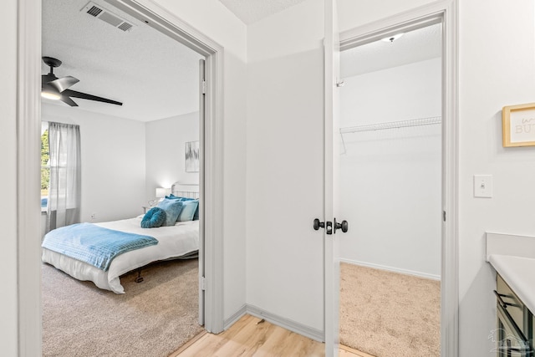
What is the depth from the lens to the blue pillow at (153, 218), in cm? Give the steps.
Edges: (142, 218), (166, 218)
Actual span parallel to the image plane ≈ 34.2 cm
Span in pixels = 166 - 142 = 24 px
Focal length ≈ 250 px
Distance = focal length * actual span / span in pixels = 250 * 34.2 / 24 = 356.2 cm
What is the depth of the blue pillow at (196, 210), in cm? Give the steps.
Edges: (198, 200), (195, 220)
Actual span parallel to the image plane ≈ 32.7 cm
Span in pixels = sqrt((198 - 195)^2 + (220 - 200)^2) = 20 px
Distance = focal length * actual span / span in pixels = 250 * 32.7 / 20 = 408.8 cm
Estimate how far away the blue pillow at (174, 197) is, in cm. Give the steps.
Edges: (165, 197), (182, 198)
Actual span parallel to the image plane ≈ 33.7 cm
Span in pixels = sqrt((182 - 165)^2 + (198 - 197)^2) = 17 px
Distance = focal length * actual span / span in pixels = 250 * 33.7 / 17 = 495.6 cm
